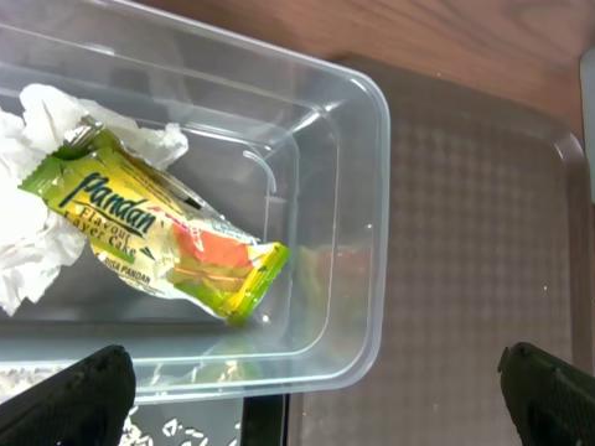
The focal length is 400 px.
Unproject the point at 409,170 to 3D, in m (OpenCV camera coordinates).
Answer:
(0.087, -0.040, 0.307)

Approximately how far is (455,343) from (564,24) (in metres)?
0.35

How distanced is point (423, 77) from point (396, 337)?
0.676 ft

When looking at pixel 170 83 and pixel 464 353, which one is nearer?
pixel 170 83

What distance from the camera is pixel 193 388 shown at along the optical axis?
13.5 centimetres

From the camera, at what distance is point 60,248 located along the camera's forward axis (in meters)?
0.19

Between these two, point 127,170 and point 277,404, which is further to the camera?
point 277,404

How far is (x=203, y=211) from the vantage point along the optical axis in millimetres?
222

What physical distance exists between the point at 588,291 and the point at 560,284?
0.04 meters

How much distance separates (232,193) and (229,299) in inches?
2.50

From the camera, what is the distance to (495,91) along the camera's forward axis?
356 millimetres

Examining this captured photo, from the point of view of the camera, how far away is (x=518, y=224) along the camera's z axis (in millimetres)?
349

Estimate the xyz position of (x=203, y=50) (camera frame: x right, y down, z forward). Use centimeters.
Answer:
(-3.6, -6.8, 15.9)

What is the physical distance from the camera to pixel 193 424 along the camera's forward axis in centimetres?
23.0

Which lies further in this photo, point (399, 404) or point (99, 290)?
point (399, 404)

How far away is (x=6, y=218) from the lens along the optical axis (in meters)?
0.18

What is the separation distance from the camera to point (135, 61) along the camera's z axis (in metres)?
0.17
